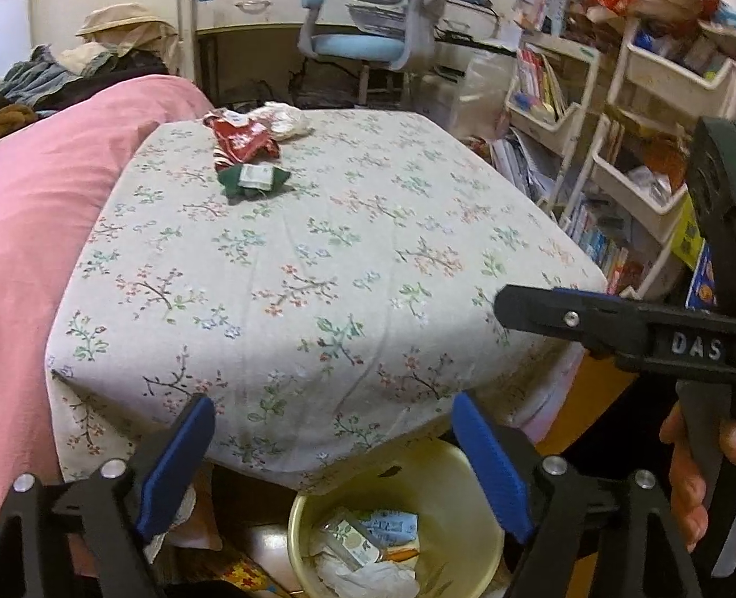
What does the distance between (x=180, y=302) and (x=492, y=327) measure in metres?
0.225

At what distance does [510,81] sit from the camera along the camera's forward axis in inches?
36.59

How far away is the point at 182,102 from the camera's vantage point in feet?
2.007

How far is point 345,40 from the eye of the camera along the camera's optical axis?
32.23 inches

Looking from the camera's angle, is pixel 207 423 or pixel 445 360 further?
pixel 445 360

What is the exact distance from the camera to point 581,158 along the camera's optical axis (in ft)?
2.598

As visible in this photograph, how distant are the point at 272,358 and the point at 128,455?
0.490ft

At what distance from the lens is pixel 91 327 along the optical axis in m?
0.184

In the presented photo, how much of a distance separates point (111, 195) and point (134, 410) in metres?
0.262

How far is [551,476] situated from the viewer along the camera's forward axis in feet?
0.223

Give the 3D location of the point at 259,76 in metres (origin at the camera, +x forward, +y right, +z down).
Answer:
(1.482, -0.530, -1.164)

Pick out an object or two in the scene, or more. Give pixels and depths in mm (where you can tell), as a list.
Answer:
- green wrapper [255, 180]: 313 mm
- white wad [286, 121]: 432 mm
- black bar lettered DAS [647, 331]
- blue-seated chair [363, 40]: 807 mm
- red bag [243, 138]: 405 mm

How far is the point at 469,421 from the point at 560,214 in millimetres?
1009

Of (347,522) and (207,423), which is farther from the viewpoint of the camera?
(347,522)

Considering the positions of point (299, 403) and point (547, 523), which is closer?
point (547, 523)

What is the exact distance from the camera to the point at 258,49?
1384 mm

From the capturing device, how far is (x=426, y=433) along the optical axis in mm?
284

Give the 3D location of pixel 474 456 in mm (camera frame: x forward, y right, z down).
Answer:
(95, 33, 47)
